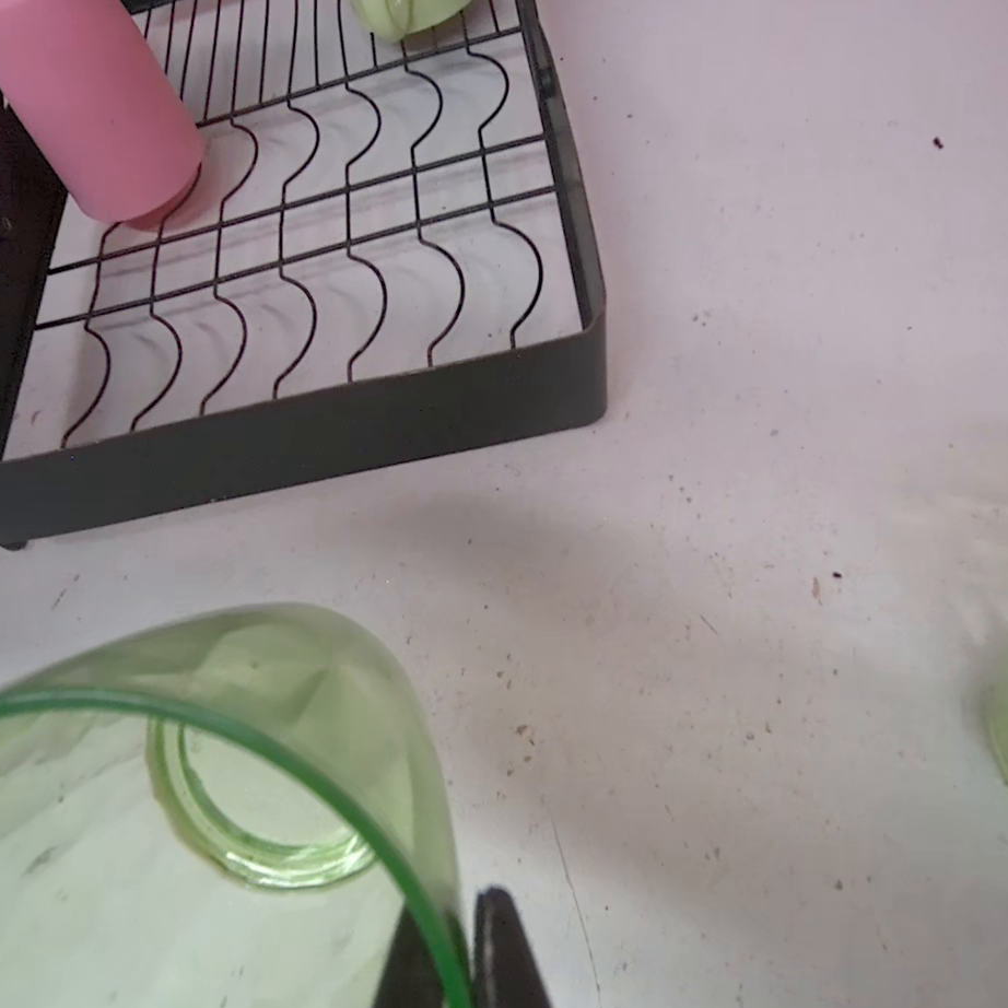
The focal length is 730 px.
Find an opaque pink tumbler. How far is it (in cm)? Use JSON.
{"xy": [63, 44], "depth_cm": 33.4}
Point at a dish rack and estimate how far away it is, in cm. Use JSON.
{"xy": [354, 313], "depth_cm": 33.6}
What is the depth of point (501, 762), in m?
0.255
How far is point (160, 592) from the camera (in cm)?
31.9
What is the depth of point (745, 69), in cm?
38.6
